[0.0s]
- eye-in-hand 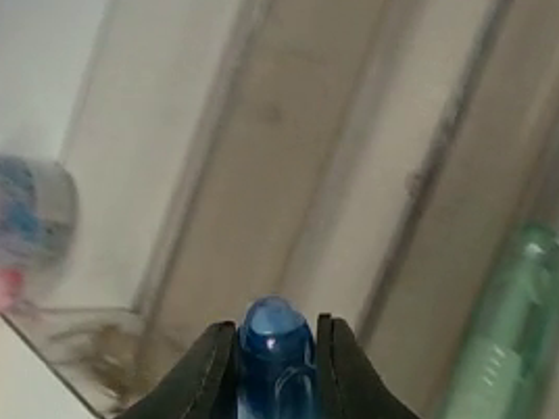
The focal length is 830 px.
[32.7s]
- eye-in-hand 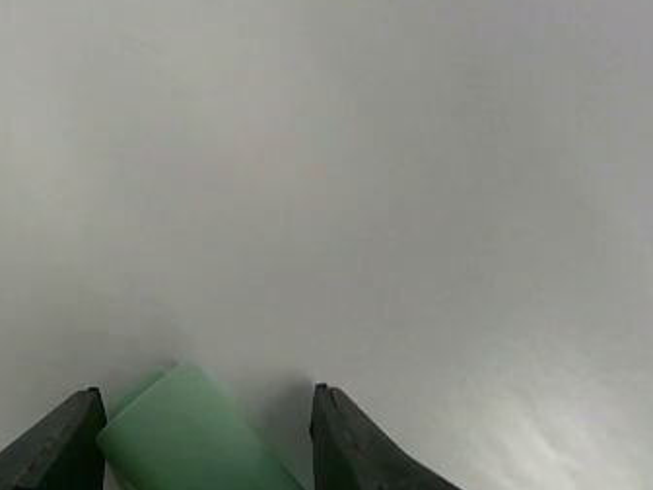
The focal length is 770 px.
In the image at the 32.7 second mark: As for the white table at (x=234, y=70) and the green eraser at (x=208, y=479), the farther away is the white table.
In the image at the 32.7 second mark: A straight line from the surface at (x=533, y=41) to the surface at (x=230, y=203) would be 7.3 cm long.
